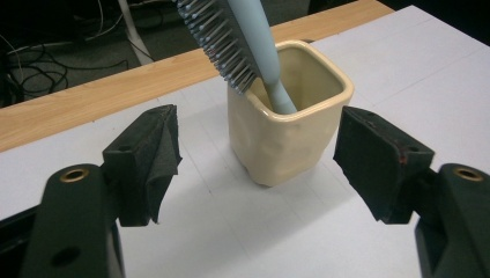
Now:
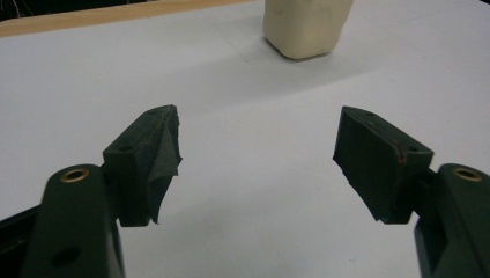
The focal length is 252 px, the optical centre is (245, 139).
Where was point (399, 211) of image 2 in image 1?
on the gripper
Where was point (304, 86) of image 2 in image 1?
[281, 232]
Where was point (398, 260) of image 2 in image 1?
out of view
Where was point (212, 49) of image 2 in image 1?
hidden
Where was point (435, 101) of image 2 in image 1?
hidden
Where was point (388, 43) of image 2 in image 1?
hidden
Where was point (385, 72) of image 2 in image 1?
hidden
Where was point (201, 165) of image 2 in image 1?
out of view
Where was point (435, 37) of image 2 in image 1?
[435, 114]
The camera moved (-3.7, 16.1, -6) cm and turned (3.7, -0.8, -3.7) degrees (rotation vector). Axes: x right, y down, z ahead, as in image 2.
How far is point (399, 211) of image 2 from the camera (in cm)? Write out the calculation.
Same point in image 1: it moves with the camera, so can't triangulate
Depth ≈ 8.1 cm
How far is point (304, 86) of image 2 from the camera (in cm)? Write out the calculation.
Same point in image 1: (281, 232)
Lens distortion: small
Corrected for the turn = (281, 232) rotated by (-3.7, 0.8, 3.7) degrees = (279, 253)
Shift in y = 253 − 86 = 167 px
Pixels from centre = 253 − 139 = 114 px
Depth = (focal length × move down − pixels from centre × move ahead) / shift = (252 × 16.1 − 114 × (-6)) / 167 = (4057.2 − (-684)) / 167 = 4741.2 / 167 = 28.4 cm
